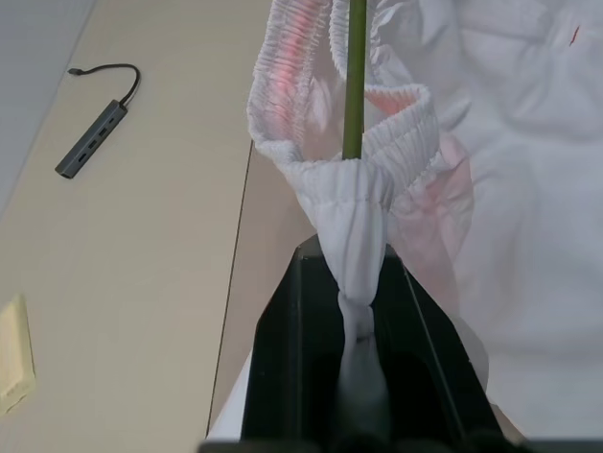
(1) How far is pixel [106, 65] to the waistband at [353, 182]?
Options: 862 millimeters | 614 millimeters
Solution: 614 millimeters
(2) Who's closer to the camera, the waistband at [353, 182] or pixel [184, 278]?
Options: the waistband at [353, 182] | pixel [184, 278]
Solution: the waistband at [353, 182]
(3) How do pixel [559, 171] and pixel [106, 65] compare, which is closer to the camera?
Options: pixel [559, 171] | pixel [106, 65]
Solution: pixel [559, 171]
